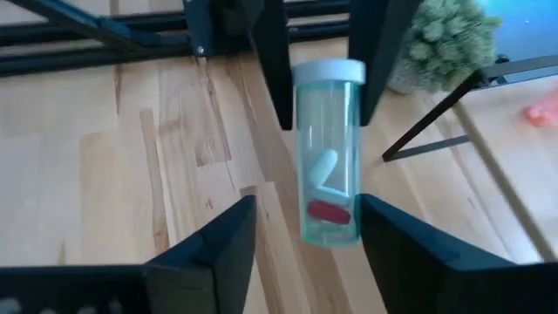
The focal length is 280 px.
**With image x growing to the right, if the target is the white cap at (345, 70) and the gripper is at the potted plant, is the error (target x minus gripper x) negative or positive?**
negative

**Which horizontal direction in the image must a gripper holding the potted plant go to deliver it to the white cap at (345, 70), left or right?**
left

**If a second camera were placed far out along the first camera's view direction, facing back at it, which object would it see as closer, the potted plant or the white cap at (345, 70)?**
the potted plant

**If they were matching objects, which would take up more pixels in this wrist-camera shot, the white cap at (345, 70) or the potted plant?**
the white cap

